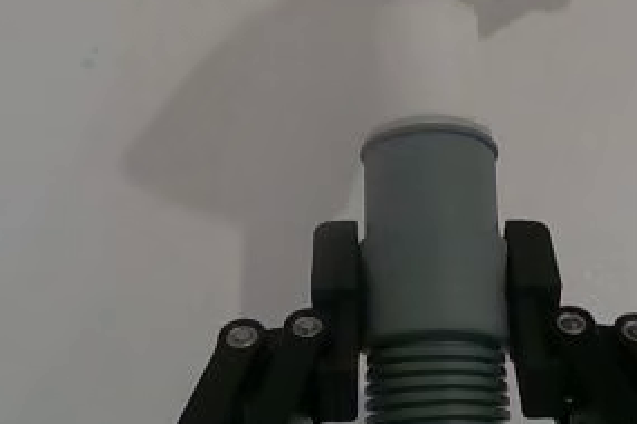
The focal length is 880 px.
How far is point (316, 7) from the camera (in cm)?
27.3
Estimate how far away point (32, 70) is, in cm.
25.7
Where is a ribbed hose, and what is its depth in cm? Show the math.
Position in the image: (430, 384)
Edge pixels: (368, 391), (507, 385)
Size in the image = √((507 - 368)² + (391 - 385)²) = 139 px
Actual size ≈ 2.3 cm
Distance from the camera = focal length · actual size / size in the image = 880 · 2.3 / 139 = 14.6 cm
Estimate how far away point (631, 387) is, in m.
0.14
